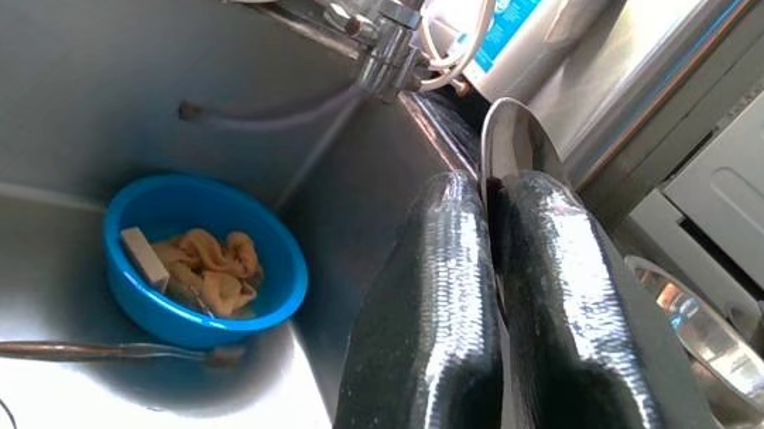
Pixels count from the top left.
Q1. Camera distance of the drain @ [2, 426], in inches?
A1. Roughly 12.6 inches

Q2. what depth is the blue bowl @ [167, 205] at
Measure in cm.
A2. Roughly 47.6 centimetres

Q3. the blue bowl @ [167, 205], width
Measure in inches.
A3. Roughly 6.3 inches

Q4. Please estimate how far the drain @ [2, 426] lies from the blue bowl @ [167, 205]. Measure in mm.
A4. Roughly 194 millimetres

